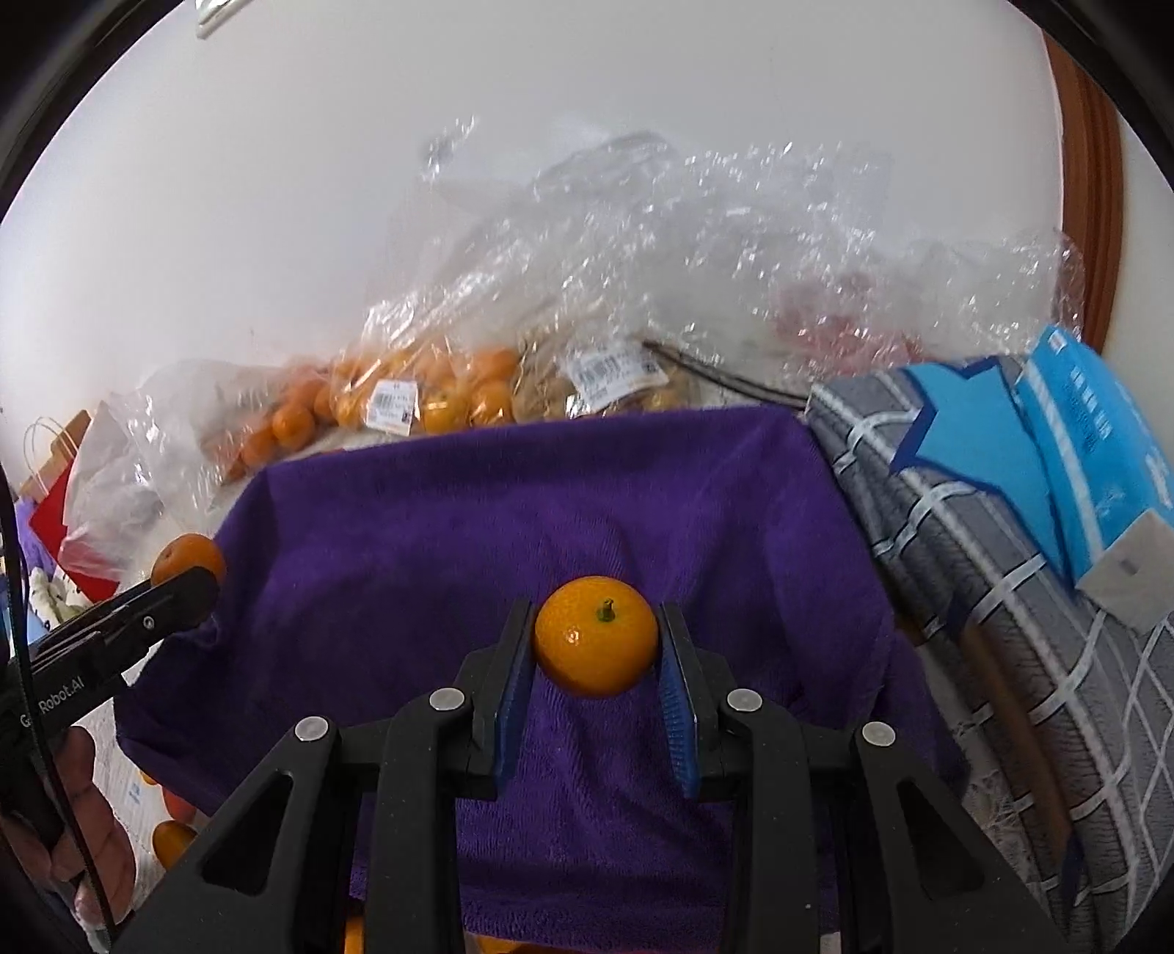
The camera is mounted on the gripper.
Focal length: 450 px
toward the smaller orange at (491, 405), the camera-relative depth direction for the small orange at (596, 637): farther
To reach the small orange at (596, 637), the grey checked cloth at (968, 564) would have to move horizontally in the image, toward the left.
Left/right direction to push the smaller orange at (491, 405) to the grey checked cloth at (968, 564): right.
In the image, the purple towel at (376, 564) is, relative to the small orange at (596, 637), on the left.
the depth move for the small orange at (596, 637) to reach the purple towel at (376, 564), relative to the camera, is farther
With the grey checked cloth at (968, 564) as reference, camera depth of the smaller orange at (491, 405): farther.
